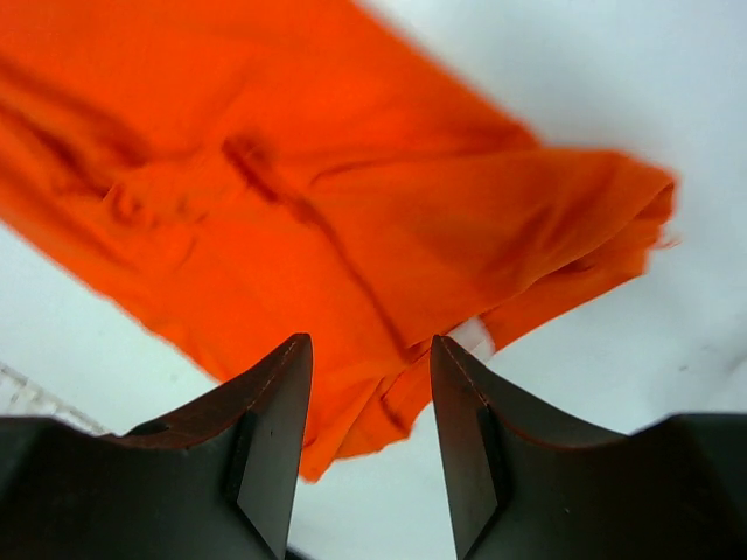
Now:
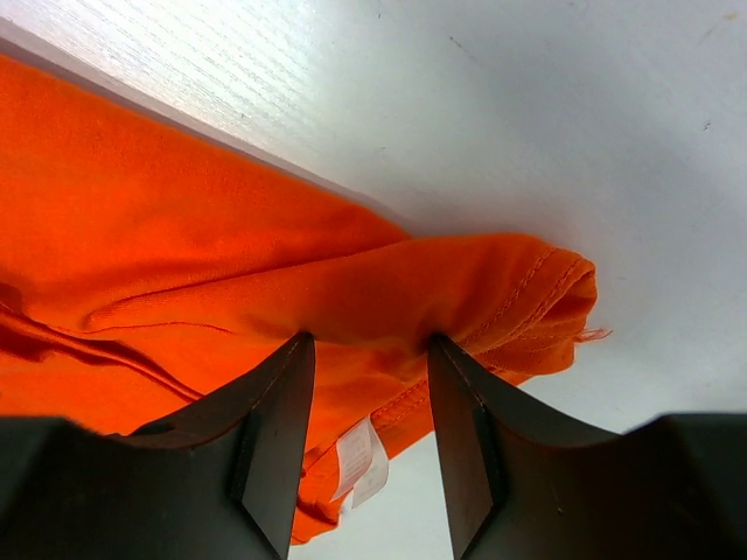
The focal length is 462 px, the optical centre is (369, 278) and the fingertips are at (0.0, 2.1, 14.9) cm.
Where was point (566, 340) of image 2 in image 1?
[644, 248]
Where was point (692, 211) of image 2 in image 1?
out of view
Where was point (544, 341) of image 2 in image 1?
[628, 247]
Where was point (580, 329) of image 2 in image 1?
[656, 239]
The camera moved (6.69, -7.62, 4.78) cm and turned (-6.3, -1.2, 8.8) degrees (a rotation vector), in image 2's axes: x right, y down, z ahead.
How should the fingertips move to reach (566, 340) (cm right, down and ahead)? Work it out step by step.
Match in image 1: (644, 248)
Lens distortion: small
Corrected for the turn = (644, 248) rotated by (6.3, 1.2, -8.8) degrees = (650, 152)
Parallax in y = 152 - 340 = -188 px
Pixels from centre = 152 - 278 = -126 px
Depth = (focal length * move down - pixels from centre * move ahead) / parallax = (462 * (-7.62) - (-126) * 4.78) / (-188) = (-3520.44 - (-602.28)) / (-188) = -2918.16 / (-188) = 15.5 cm
Right of the camera = (x - centre x) * depth / focal length = (566 - 369) * 15.5 / 462 = 6.6 cm
Down from the camera = (y - centre y) * depth / focal length = (340 - 278) * 15.5 / 462 = 2.1 cm
From the fingertips = (right, down, depth) - fingertips = (6.6, 2.1, 15.5) - (0.0, 2.1, 14.9) = (6.6, 0.0, 0.6) cm
Between the fingers? no
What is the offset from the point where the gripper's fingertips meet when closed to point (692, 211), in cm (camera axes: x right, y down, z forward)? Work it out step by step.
Match in image 1: out of view, so can't triangulate
Depth ≈ 13.0 cm
Right of the camera = (x - centre x) * depth / focal length = (692 - 369) * 13.0 / 462 = 9.1 cm
Down from the camera = (y - centre y) * depth / focal length = (211 - 278) * 13.0 / 462 = -1.9 cm
From the fingertips = (right, down, depth) - fingertips = (9.1, -1.9, 13.0) - (0.0, 2.1, 14.9) = (9.1, -4.0, -1.9) cm
Between the fingers? no
